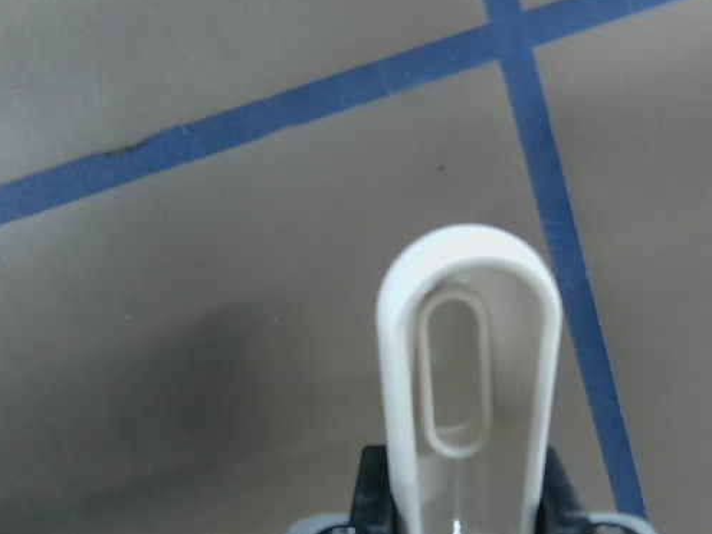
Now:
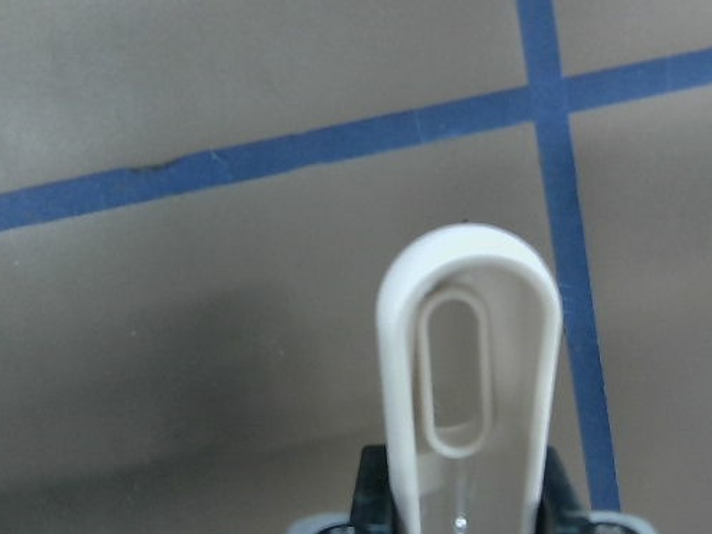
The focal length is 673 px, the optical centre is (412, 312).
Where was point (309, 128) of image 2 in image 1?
[275, 92]
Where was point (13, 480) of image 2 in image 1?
[29, 474]
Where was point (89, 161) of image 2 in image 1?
[62, 150]
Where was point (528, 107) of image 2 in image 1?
[491, 45]
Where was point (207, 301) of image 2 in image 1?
[196, 277]
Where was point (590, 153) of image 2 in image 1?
[559, 85]
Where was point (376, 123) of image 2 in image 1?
[341, 79]
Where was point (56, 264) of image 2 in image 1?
[43, 256]
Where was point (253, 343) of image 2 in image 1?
[246, 314]
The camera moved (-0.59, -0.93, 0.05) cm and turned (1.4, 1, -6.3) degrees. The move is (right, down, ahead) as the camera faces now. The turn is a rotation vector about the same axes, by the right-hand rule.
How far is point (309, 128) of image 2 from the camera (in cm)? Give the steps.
Same point in image 1: (275, 92)
Lens distortion: small
With the camera's turn undone = (275, 92) rotated by (-1.4, -1, 6.3) degrees = (288, 95)
Parallax in y = 95 - 128 = -33 px
Pixels from centre = 95 - 312 = -217 px
Depth = (focal length * move down - pixels from centre * move ahead) / parallax = (673 * (-0.93) - (-217) * 0.05) / (-33) = (-625.89 - (-10.85)) / (-33) = -615.04 / (-33) = 18.6 cm
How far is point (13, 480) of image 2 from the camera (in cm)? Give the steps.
Same point in image 1: (29, 474)
Lens distortion: small
With the camera's turn undone = (29, 474) rotated by (-1.4, -1, 6.3) degrees = (-6, 449)
Parallax in y = 449 - 480 = -31 px
Pixels from centre = 449 - 312 = 137 px
Depth = (focal length * move down - pixels from centre * move ahead) / parallax = (673 * (-0.93) - 137 * 0.05) / (-31) = (-625.89 - 6.85) / (-31) = -632.74 / (-31) = 20.4 cm
